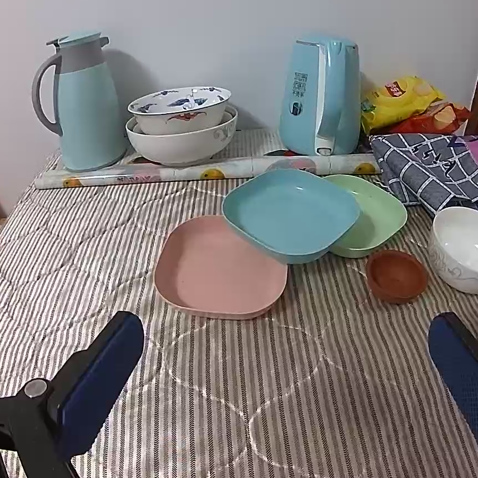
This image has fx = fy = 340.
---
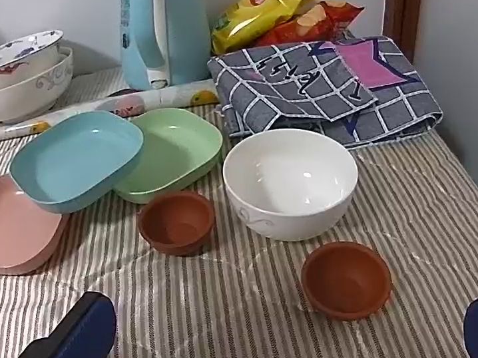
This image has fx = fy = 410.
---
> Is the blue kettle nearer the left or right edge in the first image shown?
right
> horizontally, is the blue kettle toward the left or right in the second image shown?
left
